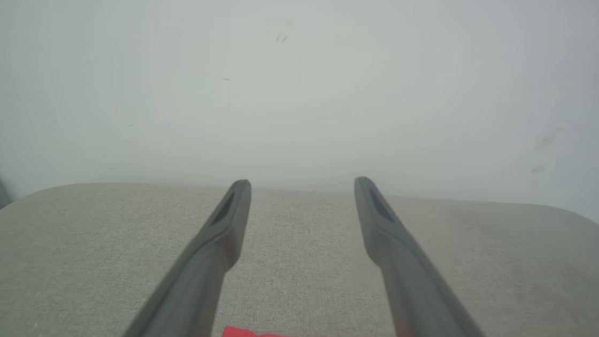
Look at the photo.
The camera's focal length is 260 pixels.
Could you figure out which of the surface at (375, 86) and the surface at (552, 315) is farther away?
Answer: surface at (375, 86)
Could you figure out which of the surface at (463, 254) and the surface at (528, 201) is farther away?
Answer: surface at (528, 201)
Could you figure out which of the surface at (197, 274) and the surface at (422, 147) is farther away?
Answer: surface at (422, 147)
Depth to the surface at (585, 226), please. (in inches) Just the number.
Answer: 18.3
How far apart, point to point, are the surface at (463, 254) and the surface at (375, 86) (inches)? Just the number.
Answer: 15.3
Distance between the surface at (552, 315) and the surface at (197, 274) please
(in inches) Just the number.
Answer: 16.0
